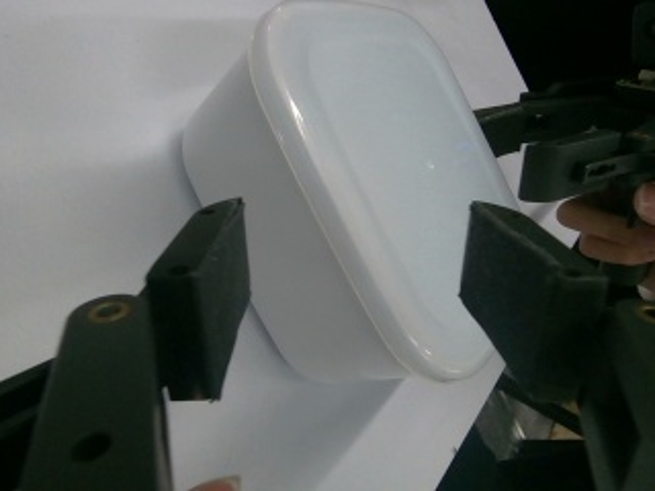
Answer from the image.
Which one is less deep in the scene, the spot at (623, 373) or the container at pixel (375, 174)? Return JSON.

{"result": "spot at (623, 373)"}

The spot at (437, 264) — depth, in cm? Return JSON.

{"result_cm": 14.6}

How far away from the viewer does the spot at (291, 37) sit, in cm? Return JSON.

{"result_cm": 13.0}

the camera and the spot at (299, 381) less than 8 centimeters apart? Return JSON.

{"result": false}

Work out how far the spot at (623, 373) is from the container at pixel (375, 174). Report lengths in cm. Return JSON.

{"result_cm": 8.8}

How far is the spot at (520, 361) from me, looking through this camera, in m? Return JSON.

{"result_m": 0.085}

